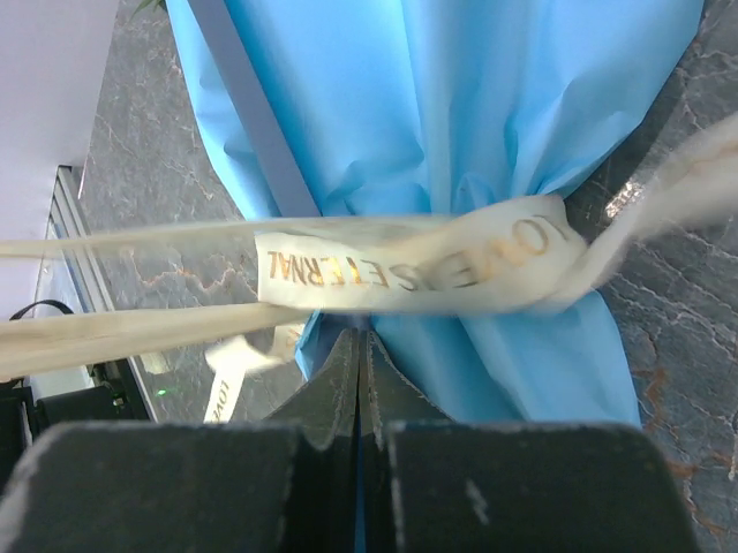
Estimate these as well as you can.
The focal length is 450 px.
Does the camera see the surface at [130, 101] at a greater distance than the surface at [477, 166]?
Yep
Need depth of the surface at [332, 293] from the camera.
Its depth is about 4.7 in.
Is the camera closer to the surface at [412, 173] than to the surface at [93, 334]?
Nope
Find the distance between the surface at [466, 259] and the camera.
Maybe 4.4 in.
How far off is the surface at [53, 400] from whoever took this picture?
Approximately 14.3 in.
